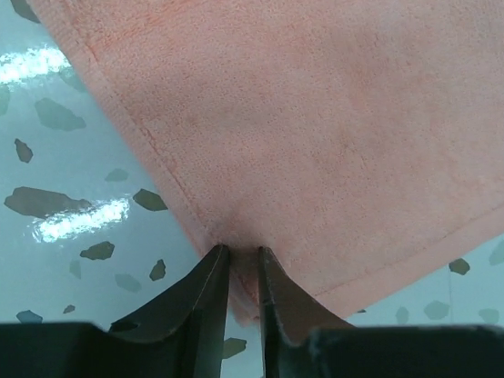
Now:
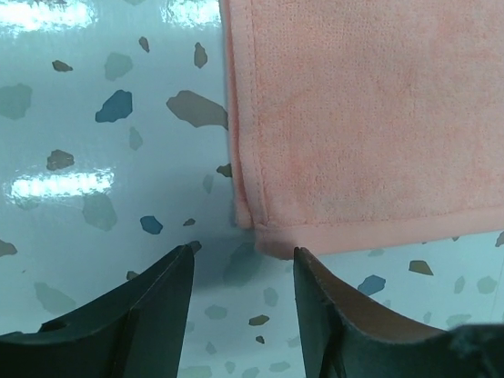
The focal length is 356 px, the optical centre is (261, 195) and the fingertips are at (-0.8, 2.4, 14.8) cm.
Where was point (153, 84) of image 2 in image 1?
out of view
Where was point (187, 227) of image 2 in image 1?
[69, 314]
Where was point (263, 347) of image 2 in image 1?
out of view
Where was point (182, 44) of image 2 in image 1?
out of view
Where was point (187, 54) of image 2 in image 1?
[9, 152]
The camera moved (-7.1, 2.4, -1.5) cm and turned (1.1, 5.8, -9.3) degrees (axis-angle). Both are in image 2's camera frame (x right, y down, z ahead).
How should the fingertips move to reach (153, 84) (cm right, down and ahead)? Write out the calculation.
In image 1: out of view, so can't triangulate
Depth ≈ 13.1 cm
Right of the camera = (x - centre x) · depth / focal length = (153 - 261) · 13.1 / 356 = -4.0 cm
Down from the camera = (y - centre y) · depth / focal length = (84 - 195) · 13.1 / 356 = -4.1 cm
Offset = (right, down, depth) - fingertips = (-4.0, -4.1, 13.1) - (-0.8, 2.4, 14.8) = (-3.2, -6.5, -1.7) cm
If I closed now, would that point be between the fingertips? no
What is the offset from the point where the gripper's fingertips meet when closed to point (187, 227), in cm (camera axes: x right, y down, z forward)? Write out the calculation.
In image 1: (69, 314)
Lens distortion: small
Without the rotation = (69, 314) rotated by (-1.1, -5.8, 9.3) degrees = (-1, 292)
Disparity in x = -1 - 187 = -188 px
Pixels from centre = -1 - 261 = -262 px
Depth = (focal length · move right - pixels from centre · move ahead) / disparity = (356 · (-7.1) - (-262) · (-1.5)) / (-188) = (-2527.6 - 393) / (-188) = -2920.6 / (-188) = 15.5 cm
Right of the camera = (x - centre x) · depth / focal length = (187 - 261) · 15.5 / 356 = -3.2 cm
Down from the camera = (y - centre y) · depth / focal length = (227 - 195) · 15.5 / 356 = 1.4 cm
Offset = (right, down, depth) - fingertips = (-3.2, 1.4, 15.5) - (-0.8, 2.4, 14.8) = (-2.4, -1.0, 0.7) cm
If I closed now, would that point be between the fingertips? maybe
